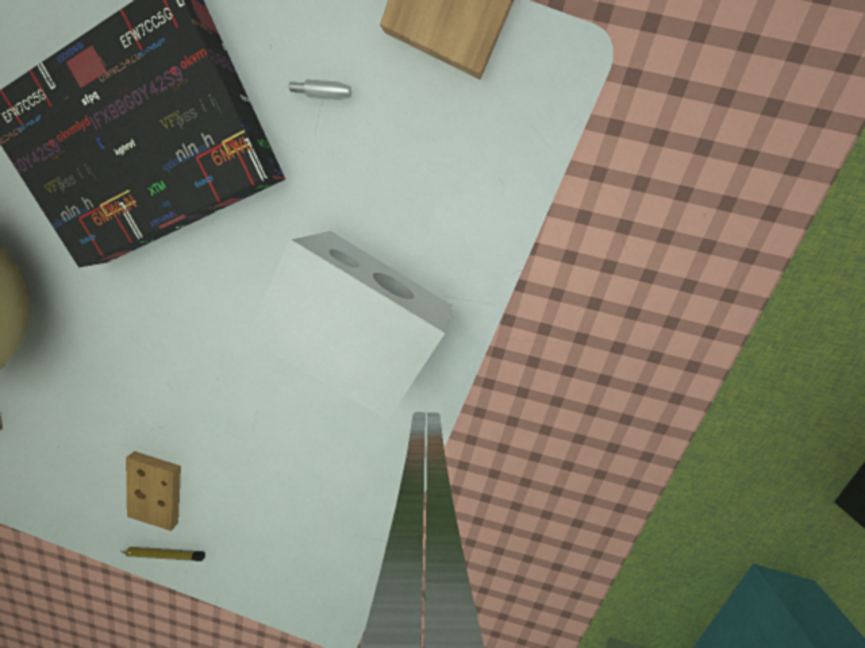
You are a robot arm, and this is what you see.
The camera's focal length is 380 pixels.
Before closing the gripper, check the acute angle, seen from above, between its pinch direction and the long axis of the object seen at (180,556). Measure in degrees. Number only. 5
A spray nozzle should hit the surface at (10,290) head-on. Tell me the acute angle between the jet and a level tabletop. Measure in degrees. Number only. 27
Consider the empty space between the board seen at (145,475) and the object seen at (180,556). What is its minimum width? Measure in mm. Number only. 30
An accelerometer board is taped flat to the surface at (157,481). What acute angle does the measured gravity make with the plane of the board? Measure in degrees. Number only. 88
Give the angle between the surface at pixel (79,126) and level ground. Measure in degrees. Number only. 0
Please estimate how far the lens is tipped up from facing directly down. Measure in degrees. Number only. 20
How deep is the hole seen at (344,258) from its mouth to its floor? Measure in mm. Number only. 4
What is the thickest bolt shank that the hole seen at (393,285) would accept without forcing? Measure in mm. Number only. 28
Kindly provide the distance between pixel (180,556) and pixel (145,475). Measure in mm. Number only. 95
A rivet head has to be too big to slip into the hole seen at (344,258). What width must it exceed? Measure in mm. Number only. 19
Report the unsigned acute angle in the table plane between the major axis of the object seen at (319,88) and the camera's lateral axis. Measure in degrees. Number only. 5
